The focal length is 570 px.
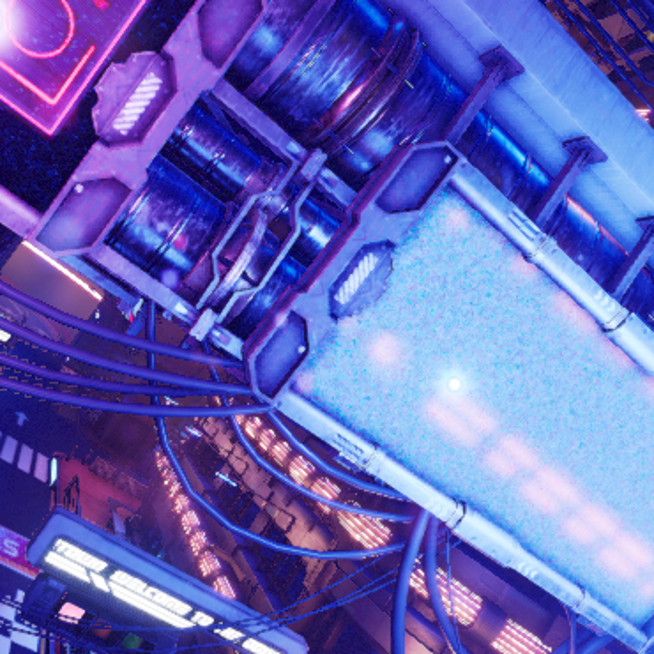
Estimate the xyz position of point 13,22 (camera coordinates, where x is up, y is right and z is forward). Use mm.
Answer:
(2513, -2576, 4188)

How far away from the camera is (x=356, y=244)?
554 cm

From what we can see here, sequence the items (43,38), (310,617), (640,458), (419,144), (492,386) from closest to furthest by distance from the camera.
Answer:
(43,38) → (419,144) → (492,386) → (640,458) → (310,617)

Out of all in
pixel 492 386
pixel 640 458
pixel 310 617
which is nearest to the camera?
pixel 492 386

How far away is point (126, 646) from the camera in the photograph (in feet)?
29.9

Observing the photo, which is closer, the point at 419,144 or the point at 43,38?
the point at 43,38

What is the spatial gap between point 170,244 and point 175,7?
94.1 inches

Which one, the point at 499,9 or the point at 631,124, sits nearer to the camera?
the point at 499,9

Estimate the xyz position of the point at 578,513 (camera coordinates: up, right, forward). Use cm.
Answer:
(-226, 298, 765)

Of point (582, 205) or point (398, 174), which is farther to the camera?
point (582, 205)

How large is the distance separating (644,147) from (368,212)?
3.94 metres

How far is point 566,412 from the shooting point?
282 inches

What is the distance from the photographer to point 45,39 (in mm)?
4303

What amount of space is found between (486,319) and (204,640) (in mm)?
17253

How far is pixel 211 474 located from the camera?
89.6ft

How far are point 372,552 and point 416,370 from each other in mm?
4521

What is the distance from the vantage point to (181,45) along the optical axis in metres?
4.53

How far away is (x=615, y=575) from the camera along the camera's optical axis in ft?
26.7

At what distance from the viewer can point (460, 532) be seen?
688cm

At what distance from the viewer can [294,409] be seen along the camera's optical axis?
583cm

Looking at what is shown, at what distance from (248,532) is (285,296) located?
14.7 ft

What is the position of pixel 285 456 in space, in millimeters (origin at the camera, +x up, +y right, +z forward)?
(-4478, -1570, 19850)

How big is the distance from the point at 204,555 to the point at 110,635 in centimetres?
1168
